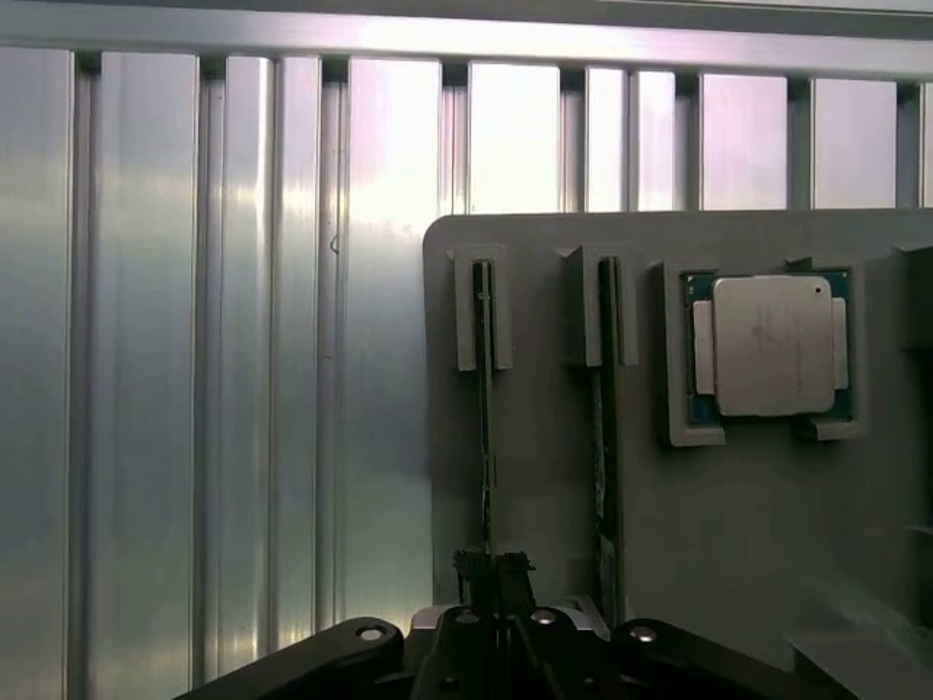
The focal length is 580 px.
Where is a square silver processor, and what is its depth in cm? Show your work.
Pixel: (773, 320)
Endpoints: (772, 275), (777, 414)
Size in the image = √((777 − 772)² + (414 − 275)²) = 139 px
Actual size ≈ 4.2 cm
Depth = focal length × actual size ÷ size in the image = 580 × 4.2 ÷ 139 = 17.5 cm
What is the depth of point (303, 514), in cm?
18.7
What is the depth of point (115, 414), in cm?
18.5
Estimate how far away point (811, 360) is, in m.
0.174
